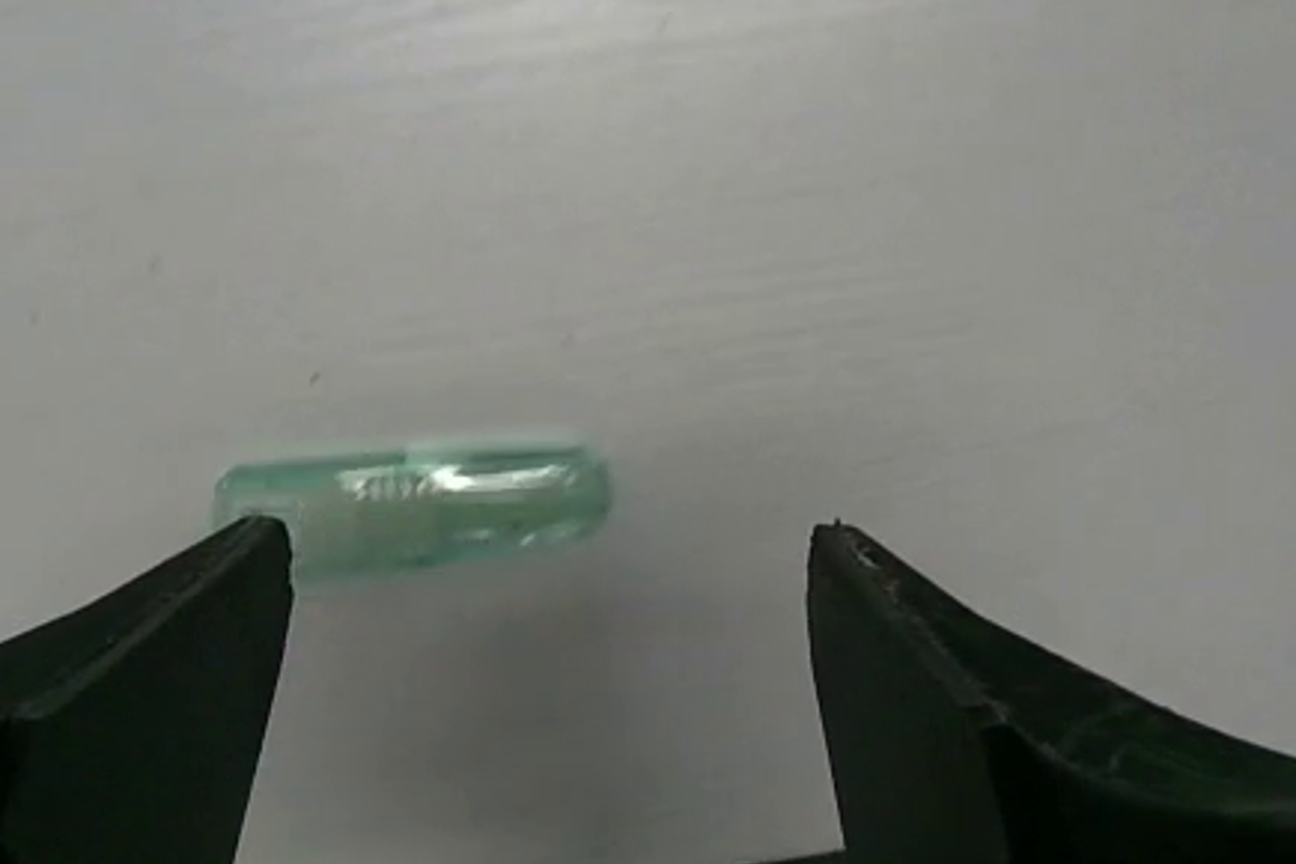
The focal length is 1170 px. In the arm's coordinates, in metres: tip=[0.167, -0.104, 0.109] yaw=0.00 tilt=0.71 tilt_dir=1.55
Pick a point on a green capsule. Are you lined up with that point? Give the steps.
Green capsule: pixel (412, 507)
Spot straight below the gripper: (553, 405)
Gap right in the image ≈ -0.030 m
Gap up in the image ≈ -0.021 m
Image right, in the arm's axes = (cos(yaw), sin(yaw)) = (cos(0.00), sin(0.00)) = (1.000, 0.000)
Image up, in the arm's axes = (-sin(yaw), cos(yaw)) = (0.000, 1.000)
Move = gap right × image right + gap up × image up = -0.030 × (1.000, 0.000) + (-0.021) × (0.000, 1.000) = (-0.030, -0.021) m
New position = tip + move = (0.167, -0.104) + (-0.030, -0.021) = (0.137, -0.125) m
Length of the move = √((-0.030)² + (-0.021)²) = 0.037 m
Lined up (within 0.02 m)? 0.037 ≥ 0.02, so no
